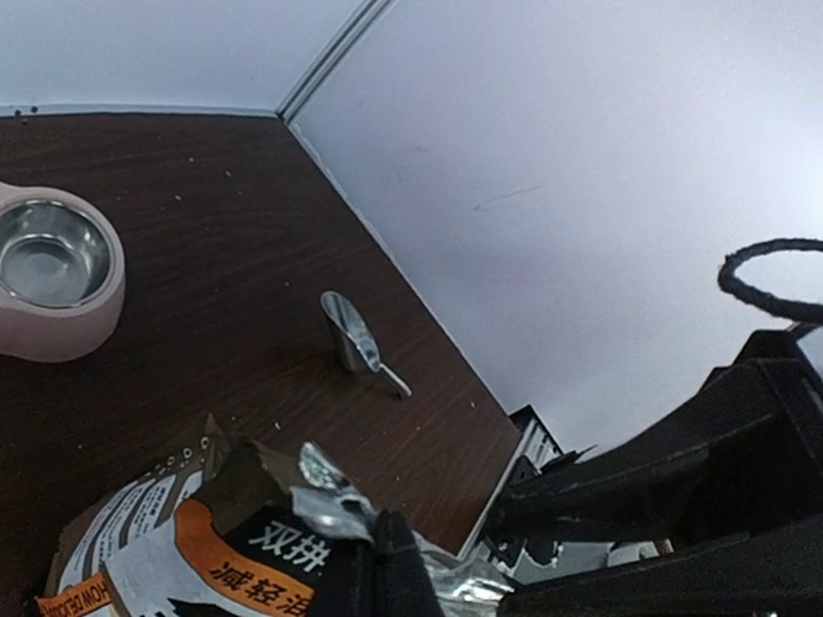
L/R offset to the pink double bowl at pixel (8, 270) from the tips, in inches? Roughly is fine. 12 inches left
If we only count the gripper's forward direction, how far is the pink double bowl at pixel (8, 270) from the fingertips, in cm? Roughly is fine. 24 centimeters
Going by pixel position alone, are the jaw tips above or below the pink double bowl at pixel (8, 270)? below
